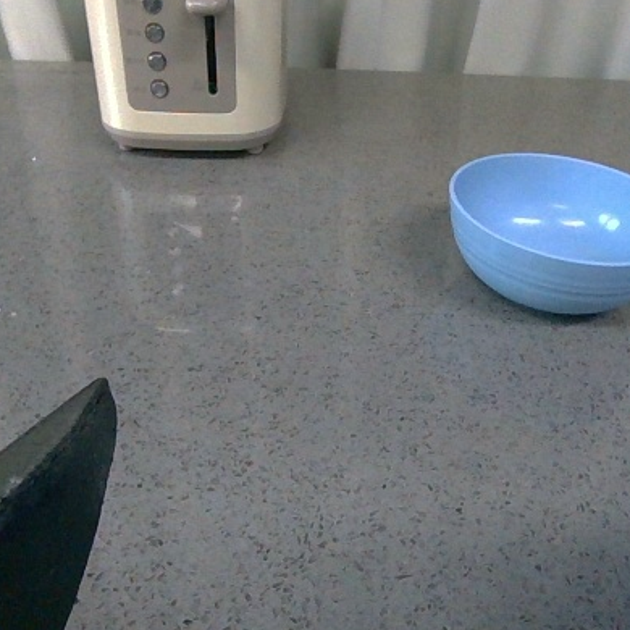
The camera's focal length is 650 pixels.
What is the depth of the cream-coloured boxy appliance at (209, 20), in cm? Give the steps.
Actual span ~ 14.6 cm
Endpoints: (88, 19), (284, 21)
Span in pixels = sqrt((284 - 88)**2 + (21 - 19)**2) = 196 px
Depth = focal length * actual span / span in pixels = 650 * 14.6 / 196 = 48.4 cm
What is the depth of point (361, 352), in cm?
33.7
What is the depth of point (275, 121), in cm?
54.0
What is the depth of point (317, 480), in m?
0.267
